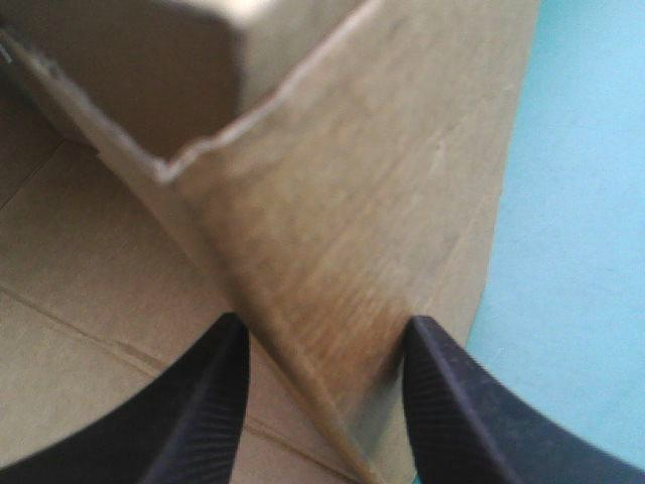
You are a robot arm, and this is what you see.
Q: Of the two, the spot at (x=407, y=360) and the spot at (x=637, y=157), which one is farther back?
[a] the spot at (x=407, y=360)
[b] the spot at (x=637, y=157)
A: b
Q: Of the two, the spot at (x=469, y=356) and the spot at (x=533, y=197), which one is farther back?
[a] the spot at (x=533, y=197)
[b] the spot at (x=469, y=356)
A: a
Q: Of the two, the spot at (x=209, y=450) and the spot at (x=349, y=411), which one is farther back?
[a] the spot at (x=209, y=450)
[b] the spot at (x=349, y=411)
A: b
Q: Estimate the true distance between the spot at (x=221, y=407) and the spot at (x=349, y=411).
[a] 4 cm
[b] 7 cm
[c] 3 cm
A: c
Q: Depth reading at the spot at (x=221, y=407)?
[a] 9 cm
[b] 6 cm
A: a
